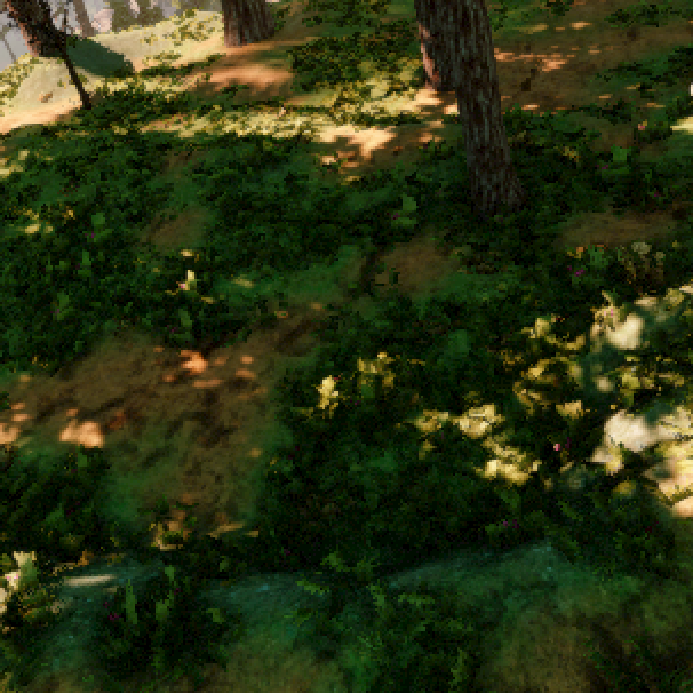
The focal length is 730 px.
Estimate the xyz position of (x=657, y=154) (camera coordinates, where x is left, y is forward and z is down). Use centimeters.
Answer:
(-496, 1243, -320)

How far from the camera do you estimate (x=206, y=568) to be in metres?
7.71

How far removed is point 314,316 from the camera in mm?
11281

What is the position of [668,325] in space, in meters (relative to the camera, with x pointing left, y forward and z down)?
(-3.44, 8.65, -0.30)

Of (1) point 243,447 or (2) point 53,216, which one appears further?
(2) point 53,216

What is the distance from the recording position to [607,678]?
5.73 metres

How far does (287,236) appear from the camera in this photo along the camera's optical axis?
12.5m

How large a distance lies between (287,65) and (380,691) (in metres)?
15.9

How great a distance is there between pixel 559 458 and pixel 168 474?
4626mm

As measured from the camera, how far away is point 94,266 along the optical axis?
1259cm

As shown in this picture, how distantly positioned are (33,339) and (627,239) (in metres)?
9.21

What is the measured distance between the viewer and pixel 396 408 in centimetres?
953

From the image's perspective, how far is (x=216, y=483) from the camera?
9.25 meters

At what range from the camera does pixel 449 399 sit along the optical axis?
9.48 m

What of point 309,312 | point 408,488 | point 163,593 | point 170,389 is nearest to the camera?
point 163,593

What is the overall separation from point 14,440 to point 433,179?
798cm

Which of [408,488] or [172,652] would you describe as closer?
[172,652]

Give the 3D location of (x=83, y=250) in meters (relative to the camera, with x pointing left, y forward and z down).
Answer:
(4.65, 12.27, -1.70)

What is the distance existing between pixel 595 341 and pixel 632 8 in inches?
453

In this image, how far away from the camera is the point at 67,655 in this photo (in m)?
6.42

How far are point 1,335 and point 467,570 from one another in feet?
28.6

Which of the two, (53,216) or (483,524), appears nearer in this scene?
(483,524)

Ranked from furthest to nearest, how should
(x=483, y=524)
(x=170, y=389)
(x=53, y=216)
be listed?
(x=53, y=216)
(x=170, y=389)
(x=483, y=524)
